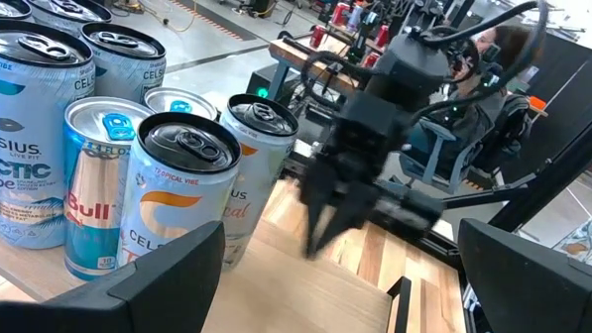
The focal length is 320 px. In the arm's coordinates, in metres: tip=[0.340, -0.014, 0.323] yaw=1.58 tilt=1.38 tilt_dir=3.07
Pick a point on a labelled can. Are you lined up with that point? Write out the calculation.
Labelled can: pixel (43, 68)
Going straight down, the gripper lands: below the image
Offset right in the image ~ -0.154 m
Offset up in the image ~ 0.092 m
Image right, in the arm's axes = (cos(yaw), sin(yaw)) = (cos(1.58), sin(1.58)) = (-0.009, 1.000)
Image up, in the arm's axes = (-sin(yaw), cos(yaw)) = (-1.000, -0.009)
Move = offset right * image right + offset up * image up = -0.154 * (-0.009, 1.000) + 0.092 * (-1.000, -0.009) = (-0.091, -0.155) m
Target = tip + move = (0.340, -0.014) + (-0.091, -0.155) = (0.249, -0.169) m
Distance to move = sqrt((-0.091)**2 + (-0.155)**2) = 0.180 m
Lined up (within 0.02 m)? 0.180 >= 0.02, so no
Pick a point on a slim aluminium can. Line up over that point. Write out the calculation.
Slim aluminium can: pixel (259, 120)
Going straight down, the gripper lands: below the image
Offset right in the image ~ -0.039 m
Offset up in the image ~ 0.122 m
Image right, in the arm's axes = (cos(yaw), sin(yaw)) = (cos(1.58), sin(1.58)) = (-0.009, 1.000)
Image up, in the arm's axes = (-sin(yaw), cos(yaw)) = (-1.000, -0.009)
Move = offset right * image right + offset up * image up = -0.039 * (-0.009, 1.000) + 0.122 * (-1.000, -0.009) = (-0.122, -0.040) m
Target = tip + move = (0.340, -0.014) + (-0.122, -0.040) = (0.218, -0.054) m
Distance to move = sqrt((-0.122)**2 + (-0.040)**2) = 0.128 m
Lined up before moving (within 0.02 m)? 0.128 >= 0.02, so no
